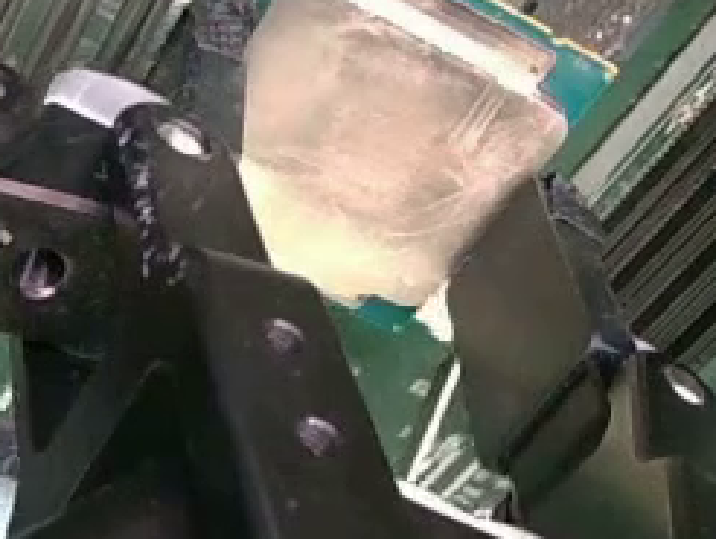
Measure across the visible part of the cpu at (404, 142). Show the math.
Actual size ≈ 3.8 cm
Edges: (247, 50), (501, 199)
Apparent size = √((501 − 247)² + (199 − 50)²) = 294 px
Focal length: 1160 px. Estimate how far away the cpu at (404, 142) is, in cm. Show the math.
Depth = focal length × actual size ÷ apparent size = 1160 × 3.8 ÷ 294 = 15.0 cm
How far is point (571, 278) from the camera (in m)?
0.13
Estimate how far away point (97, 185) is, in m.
0.11
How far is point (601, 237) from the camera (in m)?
0.15
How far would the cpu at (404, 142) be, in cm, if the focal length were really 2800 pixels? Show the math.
Depth = focal length × actual size ÷ apparent size = 2800 × 3.8 ÷ 294 = 36.2 cm
